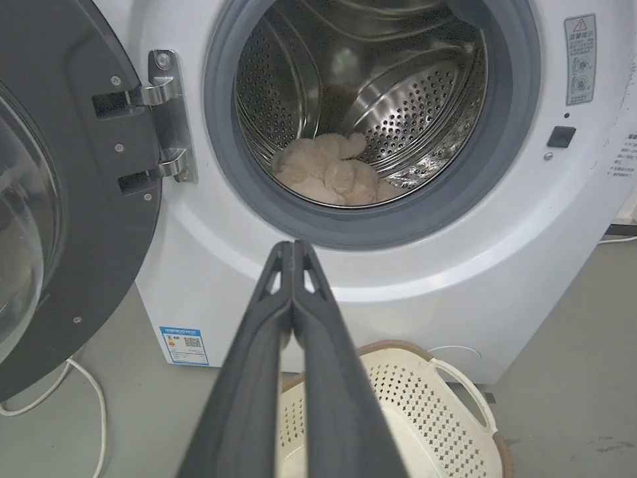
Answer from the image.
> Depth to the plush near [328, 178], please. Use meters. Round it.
0.55 metres, roughly.
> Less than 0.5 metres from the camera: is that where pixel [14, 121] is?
Yep
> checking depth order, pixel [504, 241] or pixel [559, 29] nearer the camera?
It looks like pixel [559, 29] is nearer.
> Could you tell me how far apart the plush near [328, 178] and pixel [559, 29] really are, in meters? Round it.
About 0.34 metres apart.
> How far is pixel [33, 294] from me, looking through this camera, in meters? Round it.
Roughly 0.22 metres from the viewpoint.
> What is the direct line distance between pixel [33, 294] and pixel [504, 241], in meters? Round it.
Close to 0.49 metres.
